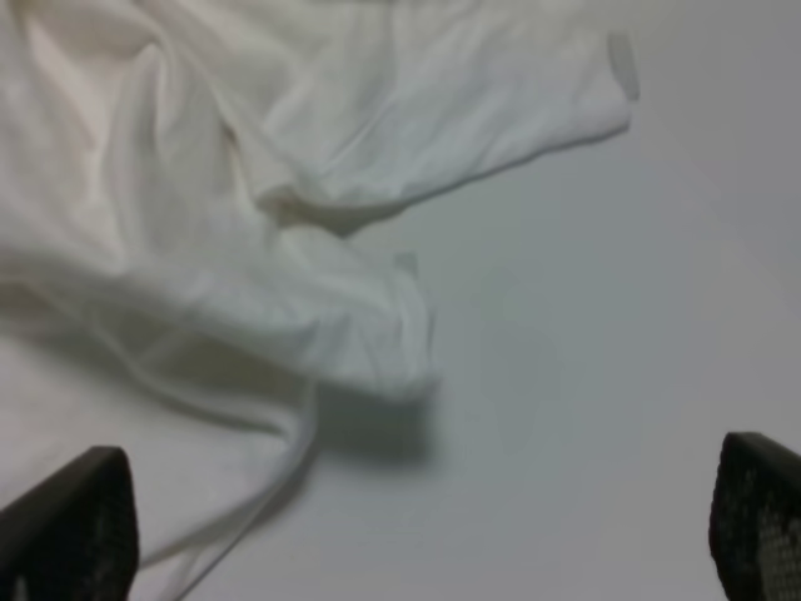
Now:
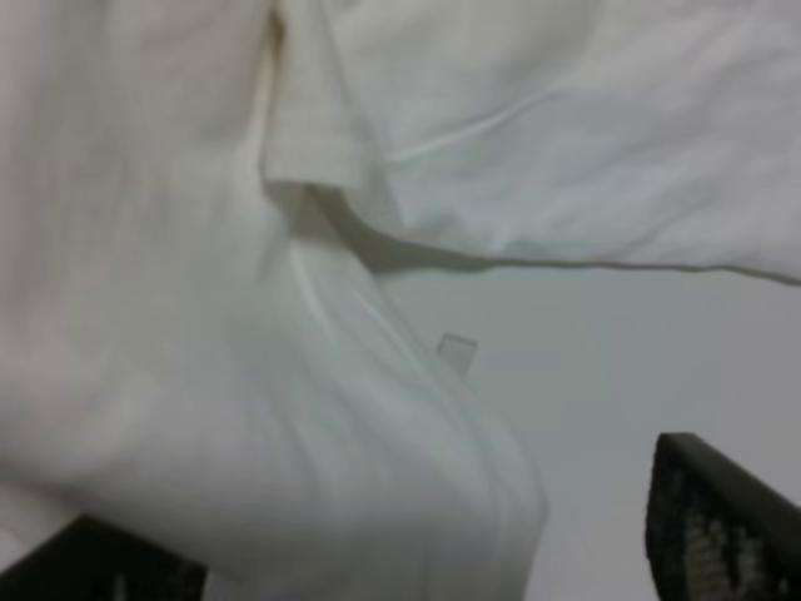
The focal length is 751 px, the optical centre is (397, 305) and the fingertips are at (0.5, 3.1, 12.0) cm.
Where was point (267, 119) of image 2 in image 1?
[245, 179]
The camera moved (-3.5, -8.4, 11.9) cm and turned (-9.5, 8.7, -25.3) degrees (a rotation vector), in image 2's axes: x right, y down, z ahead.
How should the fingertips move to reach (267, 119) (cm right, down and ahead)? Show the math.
In image 1: (245, 179)
Lens distortion: small
Without the rotation = (245, 179) rotated by (9.5, -8.7, 25.3) degrees = (219, -43)
Shift in y = -43 − 119 = -162 px
Pixels from centre = -43 − 305 = -348 px
Depth = (focal length × move down − pixels from centre × move ahead) ÷ shift = (751 × (-8.4) − (-348) × 11.9) ÷ (-162) = (-6308.4 − (-4141.2)) ÷ (-162) = -2167.2 ÷ (-162) = 13.4 cm
Right of the camera = (x − centre x) × depth ÷ focal length = (267 − 397) × 13.4 ÷ 751 = -2.3 cm
Down from the camera = (y − centre y) × depth ÷ focal length = (119 − 305) × 13.4 ÷ 751 = -3.3 cm
From the fingertips = (right, down, depth) − fingertips = (-2.3, -3.3, 13.4) − (0.5, 3.1, 12.0) = (-2.8, -6.4, 1.4) cm
If I closed now, would that point be between the fingertips? no
